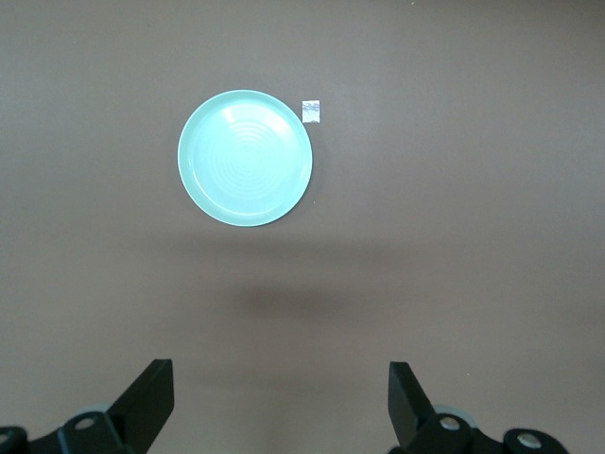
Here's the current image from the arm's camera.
The gap between the jaw tips and the plate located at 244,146 is about 398 mm.
The gripper's remaining advance to be level with the small white scrap located at 309,106 is 359 mm.
In the eye-in-hand camera, the up/down gap between the gripper's aim and the small white scrap located at 309,106 is 203 mm up.
For alignment with the small white scrap located at 309,106, the direction of travel is right.
